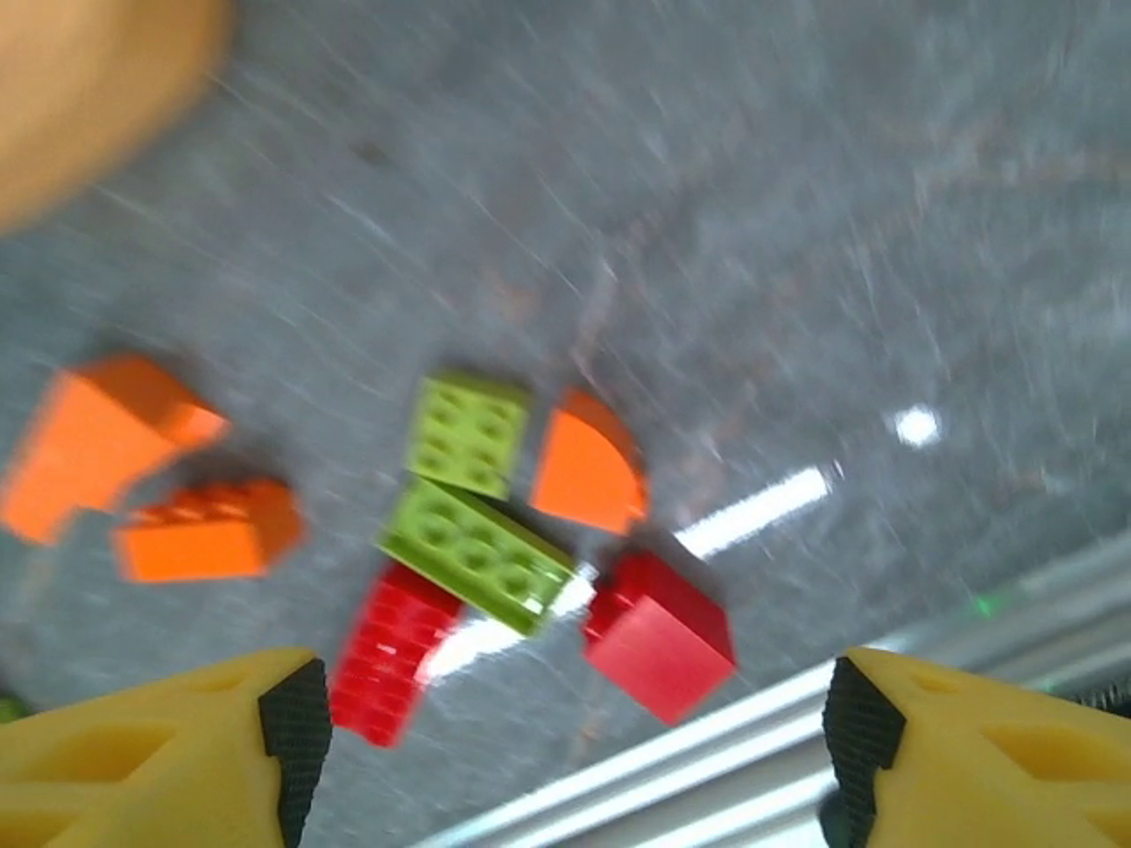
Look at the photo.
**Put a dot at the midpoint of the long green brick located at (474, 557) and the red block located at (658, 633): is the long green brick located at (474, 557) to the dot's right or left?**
left

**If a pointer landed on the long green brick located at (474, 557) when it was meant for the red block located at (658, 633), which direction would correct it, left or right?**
right

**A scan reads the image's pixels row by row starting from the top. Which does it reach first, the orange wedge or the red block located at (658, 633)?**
the orange wedge

